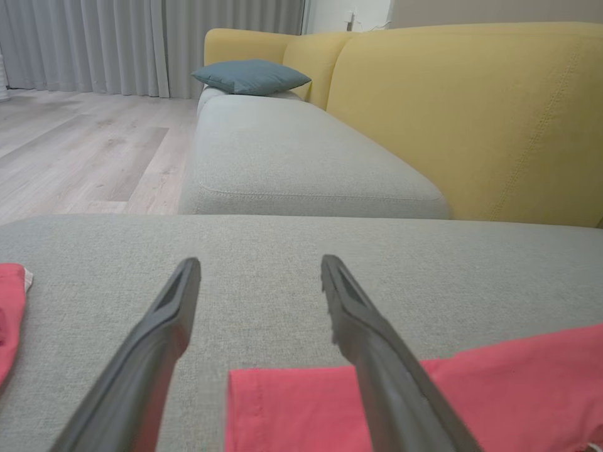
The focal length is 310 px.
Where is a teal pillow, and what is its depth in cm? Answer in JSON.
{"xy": [257, 77], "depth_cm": 152.5}
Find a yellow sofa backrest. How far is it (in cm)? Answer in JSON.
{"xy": [511, 105], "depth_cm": 55.4}
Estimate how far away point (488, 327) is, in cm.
24.9
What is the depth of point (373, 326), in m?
0.076
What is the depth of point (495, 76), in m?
0.589
